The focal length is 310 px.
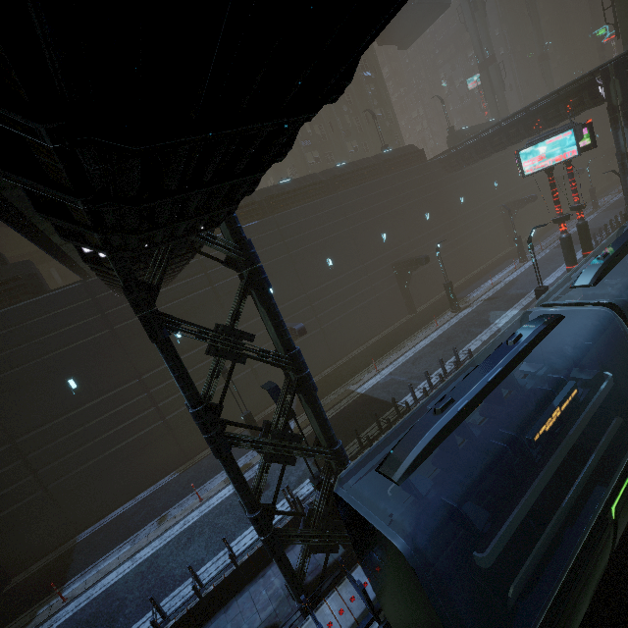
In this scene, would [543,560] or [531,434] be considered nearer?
[531,434]

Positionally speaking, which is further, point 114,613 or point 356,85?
point 356,85

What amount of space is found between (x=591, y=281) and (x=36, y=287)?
23355 millimetres

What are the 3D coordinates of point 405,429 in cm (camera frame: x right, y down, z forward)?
(395, 497, 1353)

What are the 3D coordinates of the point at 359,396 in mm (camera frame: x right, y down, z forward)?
(2647, 4811, 18219)

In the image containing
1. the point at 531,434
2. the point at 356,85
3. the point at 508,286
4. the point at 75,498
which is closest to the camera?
the point at 531,434

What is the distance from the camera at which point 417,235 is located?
29.2 meters

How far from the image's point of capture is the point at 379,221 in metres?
26.7

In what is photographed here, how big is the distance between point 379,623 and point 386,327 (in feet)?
69.2

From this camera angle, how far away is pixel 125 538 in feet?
48.2

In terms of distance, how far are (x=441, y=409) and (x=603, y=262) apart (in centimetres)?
794

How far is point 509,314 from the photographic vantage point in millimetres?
20406

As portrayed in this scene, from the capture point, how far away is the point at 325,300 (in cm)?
2398

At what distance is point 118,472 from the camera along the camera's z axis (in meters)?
17.5

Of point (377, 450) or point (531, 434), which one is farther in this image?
point (377, 450)

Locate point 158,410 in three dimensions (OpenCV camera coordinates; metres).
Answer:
(-9.27, 5.76, 18.72)

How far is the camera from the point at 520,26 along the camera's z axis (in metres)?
56.6

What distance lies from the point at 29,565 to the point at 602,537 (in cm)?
2349

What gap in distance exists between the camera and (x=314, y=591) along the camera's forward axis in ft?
27.8

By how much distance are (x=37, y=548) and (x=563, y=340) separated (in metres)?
24.7

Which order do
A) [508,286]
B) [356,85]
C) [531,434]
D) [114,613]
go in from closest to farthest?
[531,434] < [114,613] < [508,286] < [356,85]

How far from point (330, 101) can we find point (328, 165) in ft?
125

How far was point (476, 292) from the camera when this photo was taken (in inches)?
1049
